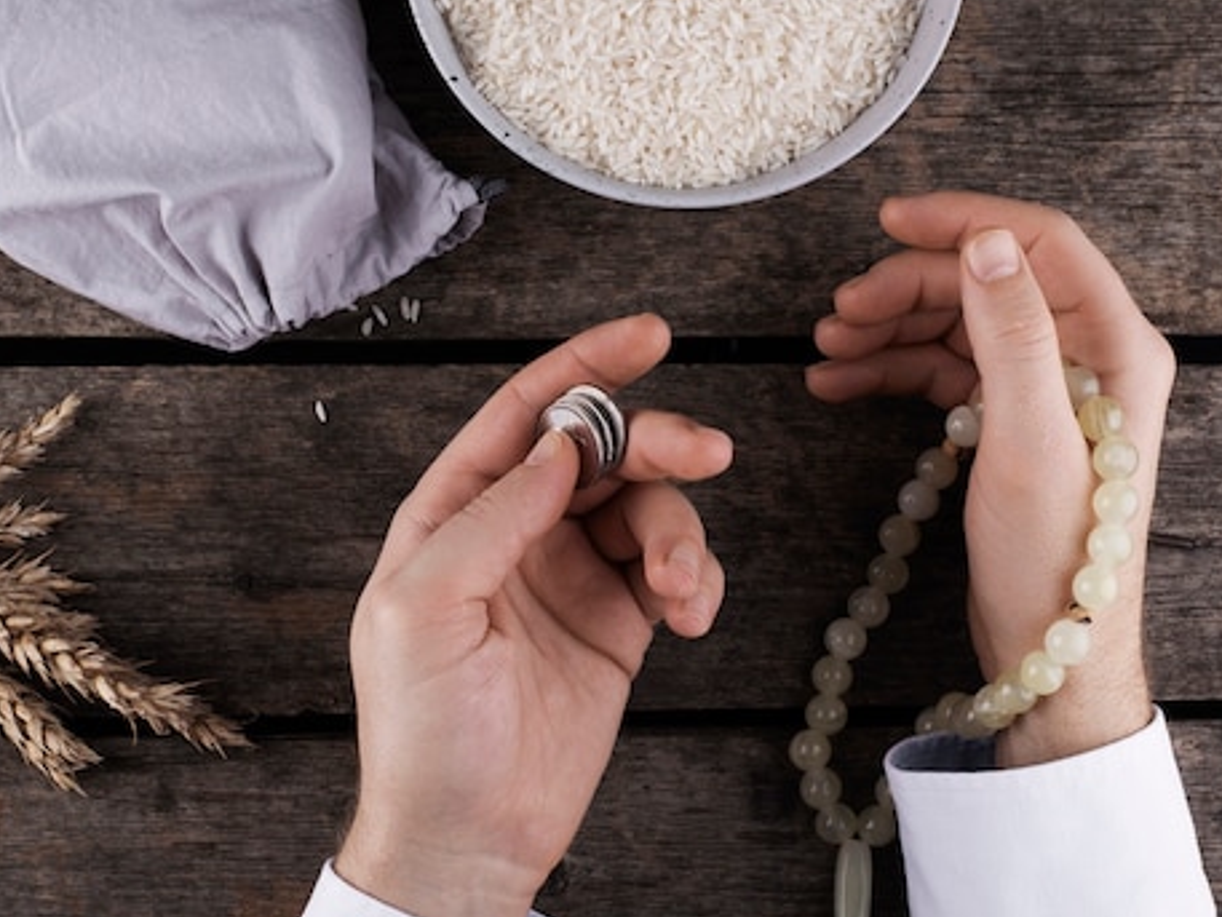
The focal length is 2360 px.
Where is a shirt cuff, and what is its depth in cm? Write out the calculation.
Position in the image: (1049, 864)
Edge pixels: (905, 851), (1207, 883)
Size in pixels = sqrt((1207 - 905)**2 + (883 - 851)**2) = 304 px
Physical size ~ 9.3 cm
Depth = focal length * physical size / size in pixels = 2360 * 9.3 / 304 = 72.2 cm
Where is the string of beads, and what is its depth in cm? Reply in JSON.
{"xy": [955, 704], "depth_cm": 77.5}
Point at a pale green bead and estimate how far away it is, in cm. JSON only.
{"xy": [854, 896], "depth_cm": 77.8}
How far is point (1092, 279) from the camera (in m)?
0.718
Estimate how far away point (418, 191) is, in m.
0.748
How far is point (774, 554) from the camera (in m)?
0.792
